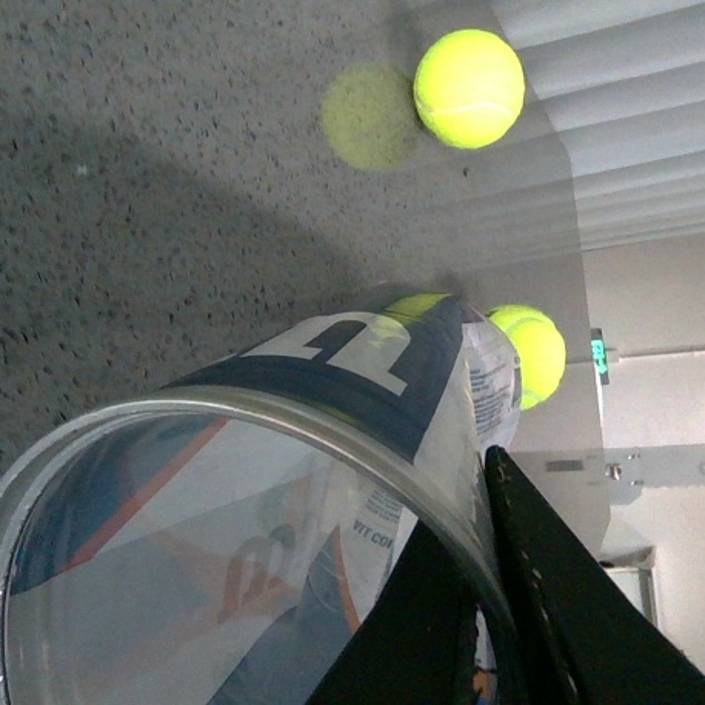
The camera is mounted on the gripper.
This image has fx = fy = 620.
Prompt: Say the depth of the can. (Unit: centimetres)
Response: 7.6 cm

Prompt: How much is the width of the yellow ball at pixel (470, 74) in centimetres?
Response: 6.4 cm

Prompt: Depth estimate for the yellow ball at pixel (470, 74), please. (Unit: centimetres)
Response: 34.6 cm

